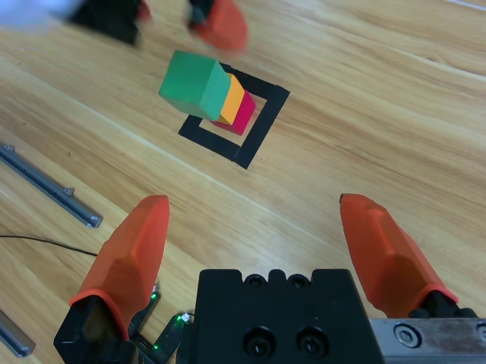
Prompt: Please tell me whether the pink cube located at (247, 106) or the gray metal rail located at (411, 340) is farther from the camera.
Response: The pink cube

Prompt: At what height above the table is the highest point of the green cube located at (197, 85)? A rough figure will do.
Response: 5 in

